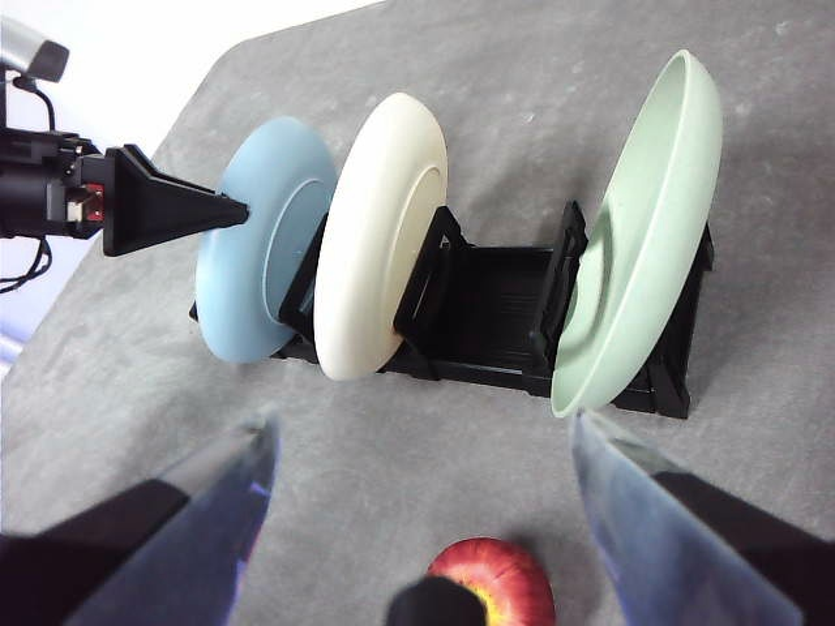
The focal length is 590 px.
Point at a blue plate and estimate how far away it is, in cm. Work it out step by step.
Position in the image: (282, 172)
Opposite edges: (227, 360), (294, 119)
Size in the image = √((294 - 227)² + (360 - 119)²) = 250 px
Real size ≈ 18.2 cm
Depth = focal length × real size / size in the image = 590 × 18.2 / 250 = 43.0 cm
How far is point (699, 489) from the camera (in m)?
0.10
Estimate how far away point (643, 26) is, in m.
0.54
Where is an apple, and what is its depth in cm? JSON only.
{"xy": [493, 567], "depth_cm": 31.9}
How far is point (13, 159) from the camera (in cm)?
32.0
